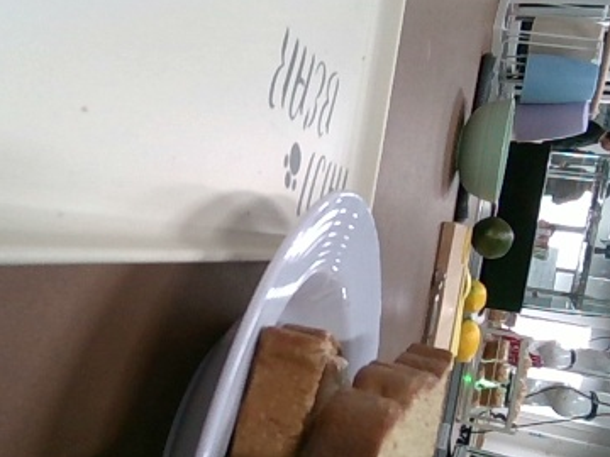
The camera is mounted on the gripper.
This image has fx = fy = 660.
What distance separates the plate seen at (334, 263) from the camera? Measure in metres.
about 0.252 m
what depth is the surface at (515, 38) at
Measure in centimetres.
about 112.5 cm
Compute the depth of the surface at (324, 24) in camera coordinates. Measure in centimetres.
about 28.2 cm
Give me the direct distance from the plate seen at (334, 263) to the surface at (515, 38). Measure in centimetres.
about 98.5 cm
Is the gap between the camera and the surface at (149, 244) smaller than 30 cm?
yep
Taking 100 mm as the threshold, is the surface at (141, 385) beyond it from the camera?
yep
